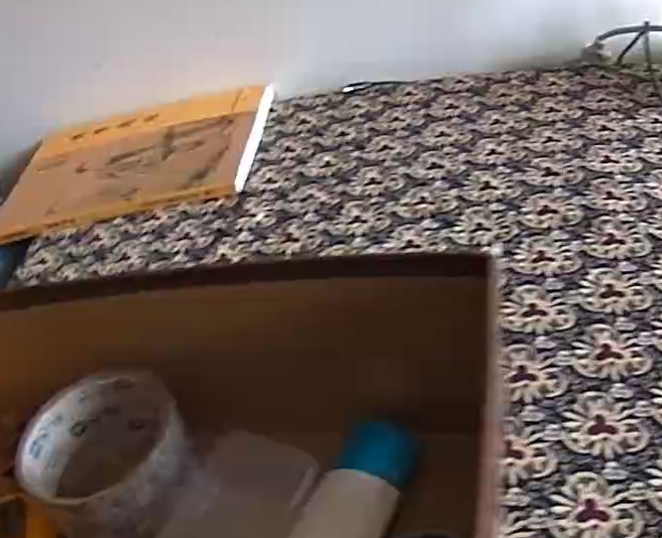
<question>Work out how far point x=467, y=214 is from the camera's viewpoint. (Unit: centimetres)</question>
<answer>It's 49.5 cm away.</answer>
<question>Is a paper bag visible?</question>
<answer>no</answer>
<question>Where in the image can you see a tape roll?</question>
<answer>x=103, y=448</answer>
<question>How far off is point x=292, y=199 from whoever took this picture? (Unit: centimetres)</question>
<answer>It's about 55.5 cm away.</answer>
